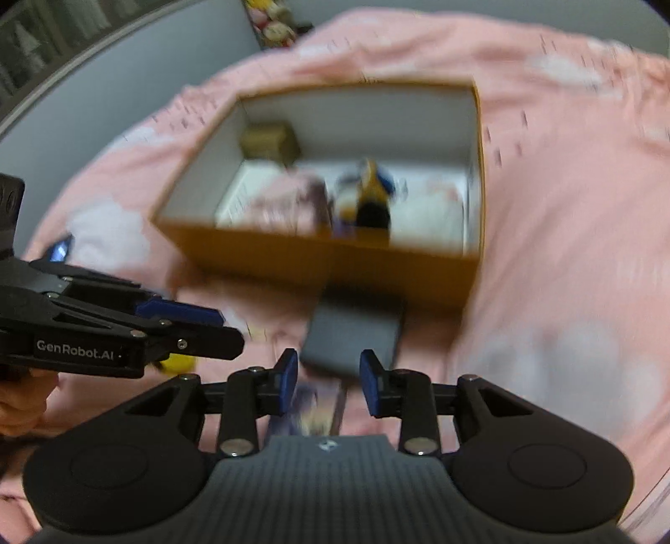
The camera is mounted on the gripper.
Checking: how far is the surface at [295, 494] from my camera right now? The depth is 4.4 cm.
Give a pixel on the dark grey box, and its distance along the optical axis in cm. [354, 334], 24.1 cm
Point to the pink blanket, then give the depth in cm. [565, 251], 16.0 cm
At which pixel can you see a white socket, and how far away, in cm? I'd need a view that shows the white socket, and this one doesn't.
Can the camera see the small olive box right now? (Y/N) Y
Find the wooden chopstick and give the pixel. No wooden chopstick in view, so I can't say.
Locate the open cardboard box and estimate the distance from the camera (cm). [335, 268], 25.2 cm
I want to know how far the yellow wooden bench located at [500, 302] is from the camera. The camera can't see the yellow wooden bench from here.
